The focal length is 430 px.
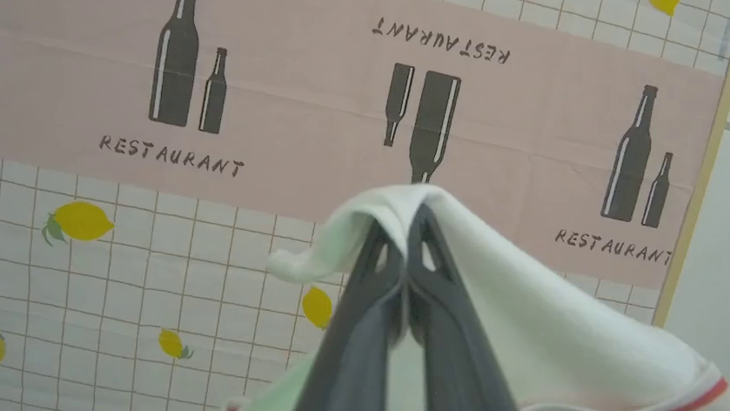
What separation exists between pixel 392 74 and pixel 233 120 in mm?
204

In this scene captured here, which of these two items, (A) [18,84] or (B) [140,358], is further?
(B) [140,358]

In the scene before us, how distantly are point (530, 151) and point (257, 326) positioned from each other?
42.6cm

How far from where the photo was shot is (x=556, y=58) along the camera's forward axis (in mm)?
523

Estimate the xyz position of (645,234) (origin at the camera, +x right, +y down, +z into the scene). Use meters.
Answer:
(0.386, 0.040, 0.564)

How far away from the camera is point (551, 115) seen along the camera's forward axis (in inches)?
21.09

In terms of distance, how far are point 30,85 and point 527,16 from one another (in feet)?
2.016

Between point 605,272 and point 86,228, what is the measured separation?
2.245ft

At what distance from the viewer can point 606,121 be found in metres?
0.538

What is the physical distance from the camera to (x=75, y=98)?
51.7cm

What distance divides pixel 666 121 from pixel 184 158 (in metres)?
0.628

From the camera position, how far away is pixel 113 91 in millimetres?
516

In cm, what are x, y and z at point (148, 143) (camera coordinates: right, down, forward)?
(-26.5, -7.7, 52.8)

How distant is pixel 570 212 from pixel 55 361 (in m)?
0.715

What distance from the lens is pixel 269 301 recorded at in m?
0.567

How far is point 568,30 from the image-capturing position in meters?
0.518

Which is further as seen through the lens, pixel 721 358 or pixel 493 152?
pixel 721 358

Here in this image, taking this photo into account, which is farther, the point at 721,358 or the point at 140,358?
the point at 721,358

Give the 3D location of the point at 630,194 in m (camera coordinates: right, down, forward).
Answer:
(0.359, -0.015, 0.555)

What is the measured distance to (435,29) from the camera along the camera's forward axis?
0.514 meters

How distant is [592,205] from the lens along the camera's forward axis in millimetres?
556
